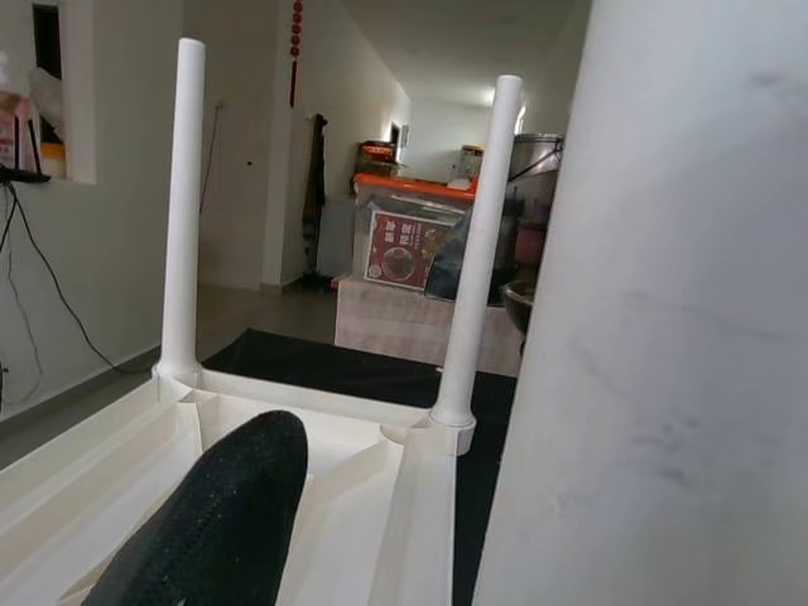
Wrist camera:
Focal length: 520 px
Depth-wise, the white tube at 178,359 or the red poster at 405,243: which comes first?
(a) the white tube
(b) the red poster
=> a
